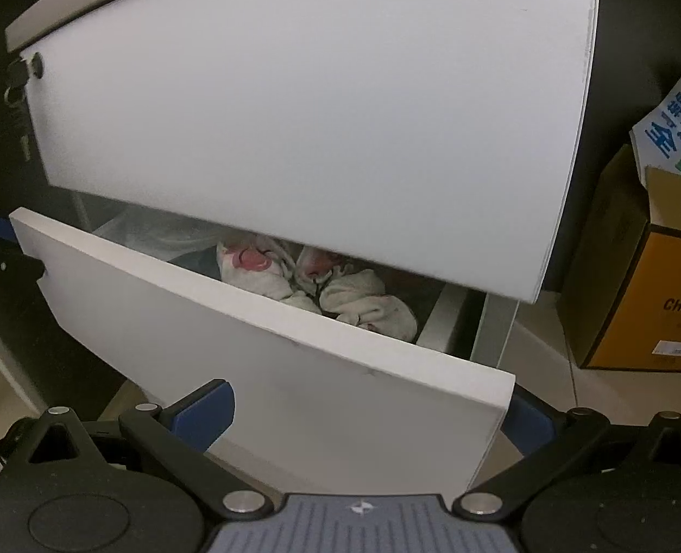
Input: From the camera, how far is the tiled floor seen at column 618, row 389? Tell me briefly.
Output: From the lens, the tiled floor seen at column 618, row 389 is about 76.2cm away.
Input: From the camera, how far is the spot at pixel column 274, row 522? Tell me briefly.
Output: From the lens, the spot at pixel column 274, row 522 is about 5.3cm away.
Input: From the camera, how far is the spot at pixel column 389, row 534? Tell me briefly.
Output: From the lens, the spot at pixel column 389, row 534 is about 5.1cm away.
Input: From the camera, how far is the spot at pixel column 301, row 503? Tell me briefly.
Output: From the lens, the spot at pixel column 301, row 503 is about 5.8cm away.
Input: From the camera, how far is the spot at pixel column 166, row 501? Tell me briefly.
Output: From the lens, the spot at pixel column 166, row 501 is about 5.5cm away.
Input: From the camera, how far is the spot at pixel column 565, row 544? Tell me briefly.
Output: From the lens, the spot at pixel column 565, row 544 is about 4.3cm away.
